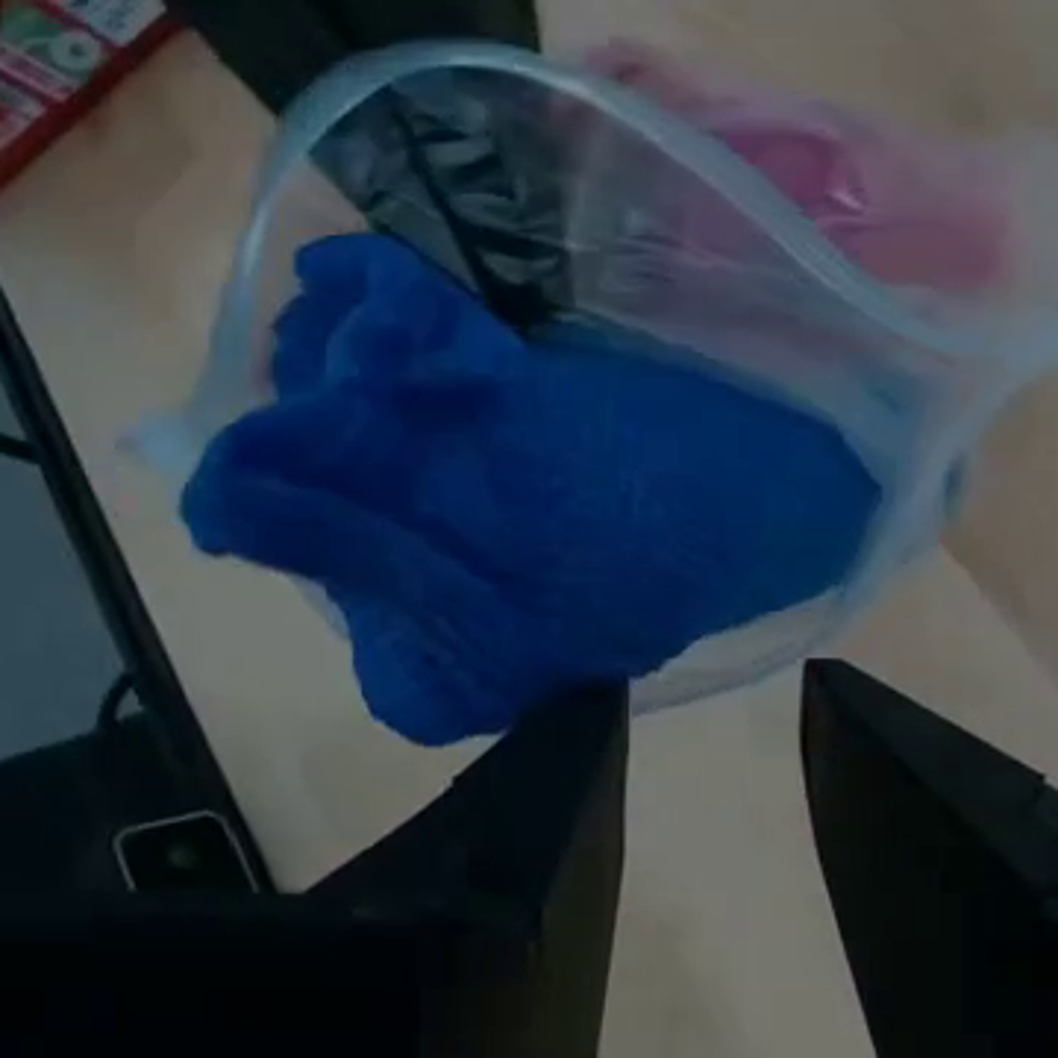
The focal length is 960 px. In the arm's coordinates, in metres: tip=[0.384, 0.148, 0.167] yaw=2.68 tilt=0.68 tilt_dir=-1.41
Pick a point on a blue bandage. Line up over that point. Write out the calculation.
Blue bandage: at (521, 515)
Where the gripper would land: (920, 699)
Offset right in the image ≈ -0.016 m
Offset up in the image ≈ 0.019 m
Image right, in the arm's axes = (cos(yaw), sin(yaw)) = (cos(2.68), sin(2.68)) = (-0.895, 0.445)
Image up, in the arm's axes = (-sin(yaw), cos(yaw)) = (-0.445, -0.895)
Move = offset right · image right + offset up · image up = -0.016 · (-0.895, 0.445) + 0.019 · (-0.445, -0.895) = (0.006, -0.024) m
Target = tip + move = (0.384, 0.148) + (0.006, -0.024) = (0.390, 0.124) m
Length of the move = √(0.006² + (-0.024)²) = 0.025 m
Lined up before moving (within 0.02 m)? 0.025 ≥ 0.02, so no
